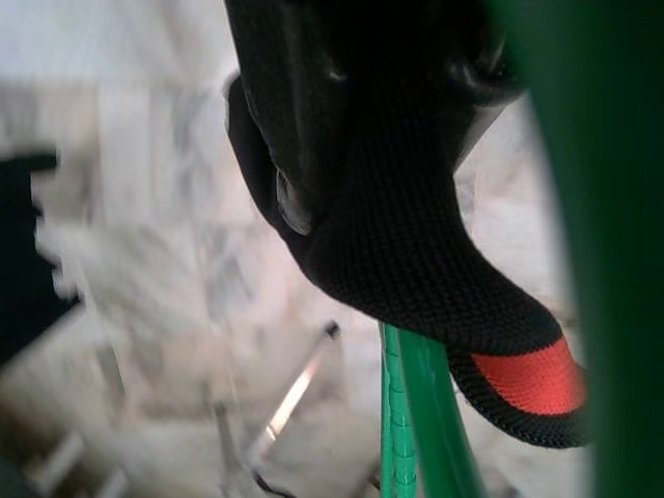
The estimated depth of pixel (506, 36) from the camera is 70 mm.
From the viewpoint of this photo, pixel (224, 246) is 888 mm away.
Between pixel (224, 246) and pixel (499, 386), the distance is 859 mm.
